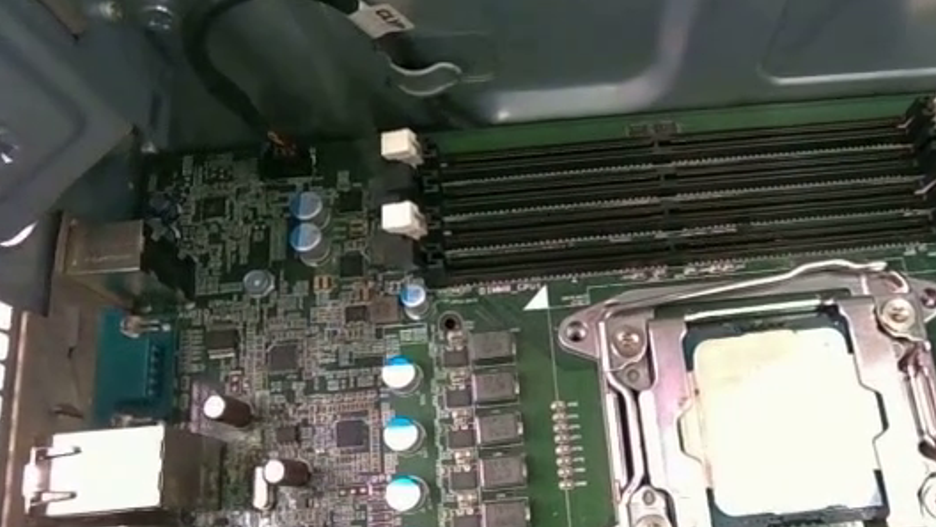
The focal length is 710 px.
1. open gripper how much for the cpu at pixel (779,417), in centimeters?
Around 5.0 cm.
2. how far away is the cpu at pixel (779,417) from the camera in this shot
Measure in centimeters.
Around 17.0 cm.
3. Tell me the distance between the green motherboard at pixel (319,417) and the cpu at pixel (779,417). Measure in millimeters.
Around 114 mm.
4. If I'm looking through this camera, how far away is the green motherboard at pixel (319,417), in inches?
Around 7.0 in.
